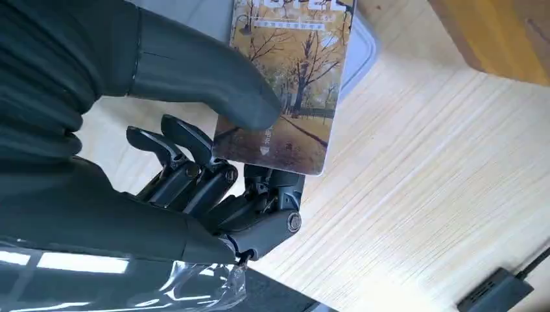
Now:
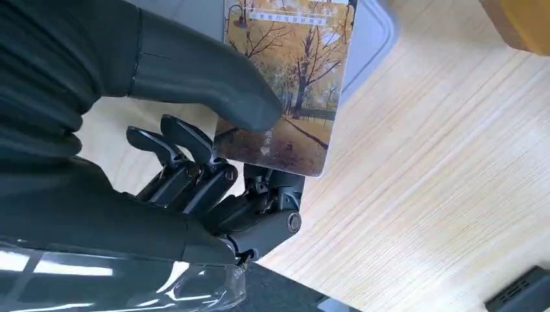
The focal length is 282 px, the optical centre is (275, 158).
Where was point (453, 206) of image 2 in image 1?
[426, 210]
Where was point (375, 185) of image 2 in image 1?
[357, 190]
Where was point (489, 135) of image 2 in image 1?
[456, 145]
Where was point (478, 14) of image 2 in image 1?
[444, 40]
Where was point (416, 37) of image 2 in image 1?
[393, 57]
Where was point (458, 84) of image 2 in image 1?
[429, 99]
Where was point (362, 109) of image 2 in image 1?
[346, 119]
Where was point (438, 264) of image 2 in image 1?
[414, 267]
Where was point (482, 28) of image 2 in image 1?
[448, 52]
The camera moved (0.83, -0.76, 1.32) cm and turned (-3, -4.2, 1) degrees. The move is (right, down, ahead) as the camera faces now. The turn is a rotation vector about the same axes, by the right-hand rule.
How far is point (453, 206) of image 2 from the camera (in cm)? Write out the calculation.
Match in image 1: (426, 210)
Lens distortion: small
Without the rotation = (426, 210) rotated by (3, 4.2, -1) degrees = (453, 194)
Parallax in y = 194 - 206 = -12 px
Pixels from centre = 194 - 158 = 36 px
Depth = (focal length * move down - pixels from centre * move ahead) / parallax = (282 * (-0.76) - 36 * 1.32) / (-12) = (-214.32 - 47.52) / (-12) = -261.84 / (-12) = 21.8 cm
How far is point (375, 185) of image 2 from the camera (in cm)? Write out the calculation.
Match in image 1: (357, 190)
Lens distortion: small
Without the rotation = (357, 190) rotated by (3, 4.2, -1) degrees = (380, 174)
Parallax in y = 174 - 185 = -11 px
Pixels from centre = 174 - 158 = 16 px
Depth = (focal length * move down - pixels from centre * move ahead) / parallax = (282 * (-0.76) - 16 * 1.32) / (-11) = (-214.32 - 21.12) / (-11) = -235.44 / (-11) = 21.4 cm
